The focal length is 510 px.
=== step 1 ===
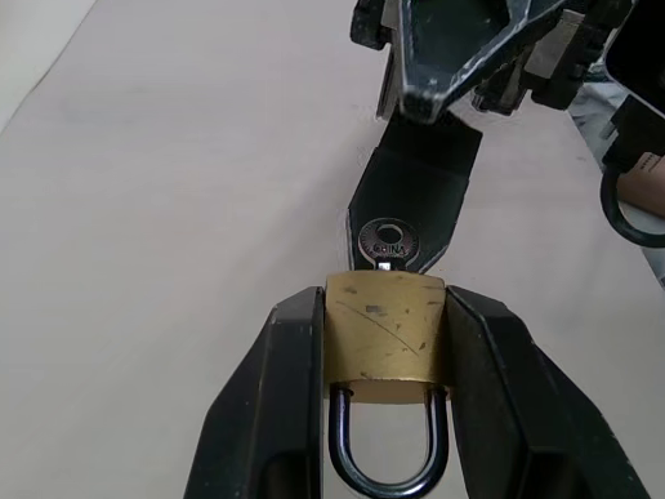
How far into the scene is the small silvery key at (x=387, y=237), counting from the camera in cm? Approximately 10.8 cm.
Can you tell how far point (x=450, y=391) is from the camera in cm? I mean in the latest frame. The depth is 9.1 cm.
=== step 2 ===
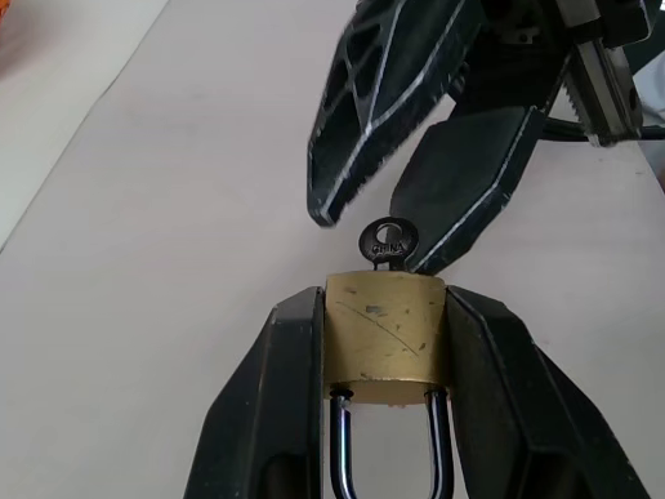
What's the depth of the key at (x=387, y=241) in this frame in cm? Close to 10.6 cm.
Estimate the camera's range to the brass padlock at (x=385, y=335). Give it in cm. Somewhere near 9.3 cm.
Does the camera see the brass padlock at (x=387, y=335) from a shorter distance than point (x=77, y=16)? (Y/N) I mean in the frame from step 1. Y
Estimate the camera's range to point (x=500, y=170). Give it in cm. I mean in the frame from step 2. About 10.1 cm from the camera.
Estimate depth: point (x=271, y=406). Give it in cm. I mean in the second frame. Maybe 6.6 cm.
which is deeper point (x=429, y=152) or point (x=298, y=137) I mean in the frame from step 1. Point (x=298, y=137), by depth.
